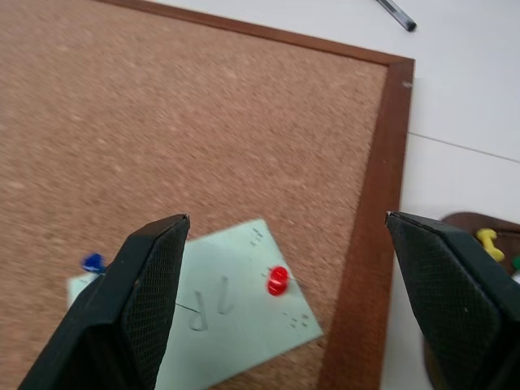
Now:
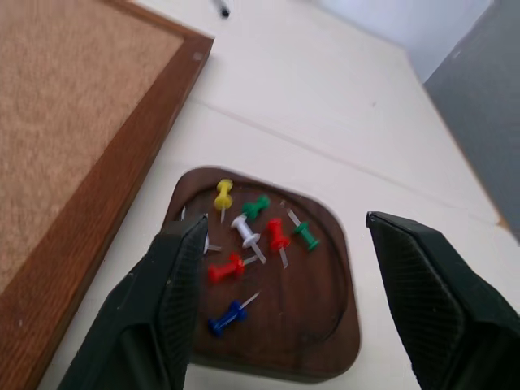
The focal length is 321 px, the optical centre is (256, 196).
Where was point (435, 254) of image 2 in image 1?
on the gripper
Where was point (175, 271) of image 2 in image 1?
on the gripper
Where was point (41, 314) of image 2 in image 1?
[363, 369]
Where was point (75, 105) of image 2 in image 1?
[320, 155]
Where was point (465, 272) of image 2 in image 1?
on the gripper
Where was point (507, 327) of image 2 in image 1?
on the gripper
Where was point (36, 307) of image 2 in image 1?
[357, 362]
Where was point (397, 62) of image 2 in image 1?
out of view
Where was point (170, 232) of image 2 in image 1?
on the gripper
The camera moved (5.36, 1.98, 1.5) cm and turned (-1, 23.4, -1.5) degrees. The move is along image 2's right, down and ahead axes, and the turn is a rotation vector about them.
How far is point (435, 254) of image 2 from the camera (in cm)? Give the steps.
Same point in image 1: it moves with the camera, so can't triangulate
Depth by eye ≈ 7.0 cm
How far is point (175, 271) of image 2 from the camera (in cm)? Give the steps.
Same point in image 1: it moves with the camera, so can't triangulate
Depth by eye ≈ 6.8 cm
